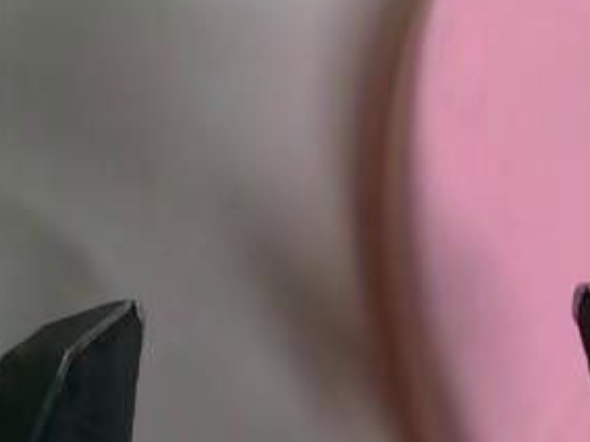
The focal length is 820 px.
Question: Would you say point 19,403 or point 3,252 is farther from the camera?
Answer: point 3,252

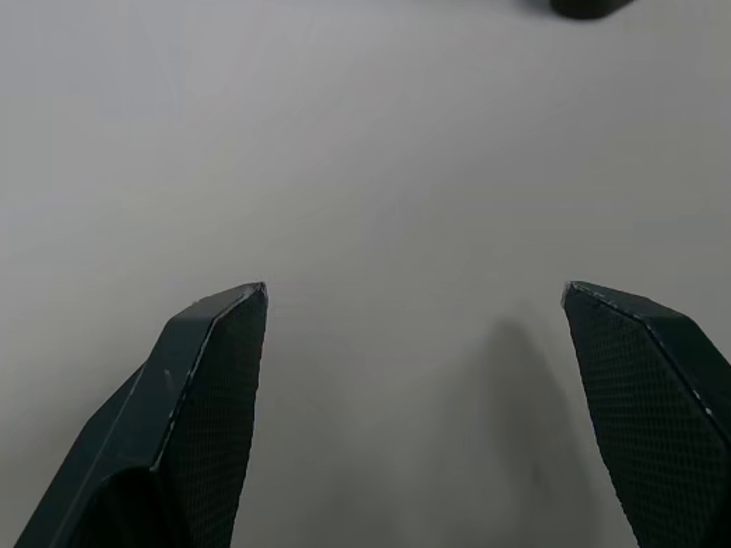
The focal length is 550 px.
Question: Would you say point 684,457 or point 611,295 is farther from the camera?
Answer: point 611,295

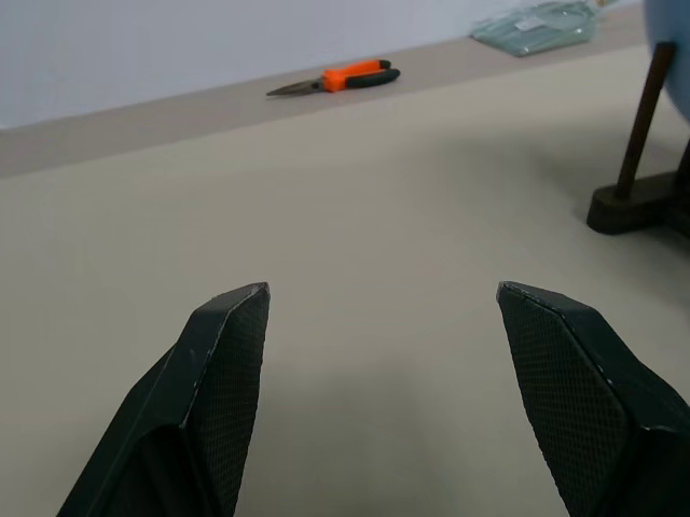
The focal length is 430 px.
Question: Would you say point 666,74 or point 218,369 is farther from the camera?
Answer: point 666,74

